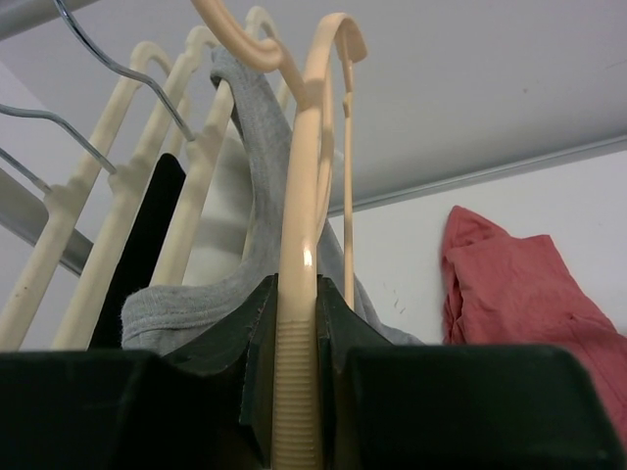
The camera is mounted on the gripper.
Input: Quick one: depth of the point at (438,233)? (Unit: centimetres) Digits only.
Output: 71.3
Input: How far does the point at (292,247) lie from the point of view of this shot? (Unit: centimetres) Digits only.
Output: 12.5
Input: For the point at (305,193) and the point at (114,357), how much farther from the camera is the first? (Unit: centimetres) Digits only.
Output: 10.1
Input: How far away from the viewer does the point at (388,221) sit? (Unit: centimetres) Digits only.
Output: 75.9
